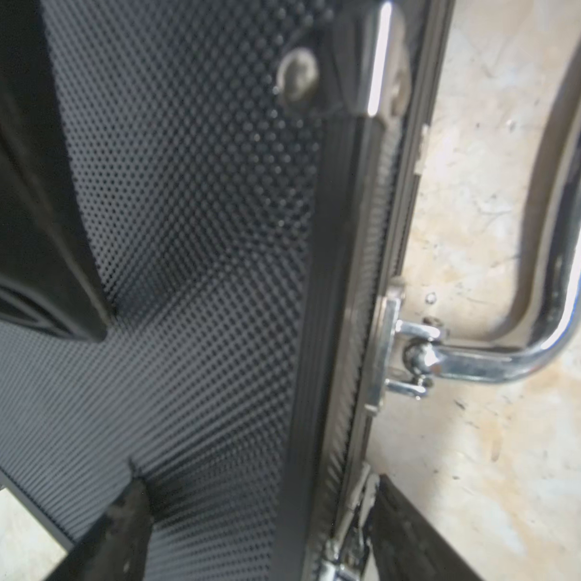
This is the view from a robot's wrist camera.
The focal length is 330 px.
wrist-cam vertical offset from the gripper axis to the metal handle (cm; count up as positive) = 5.8
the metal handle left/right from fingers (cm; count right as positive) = 7.4
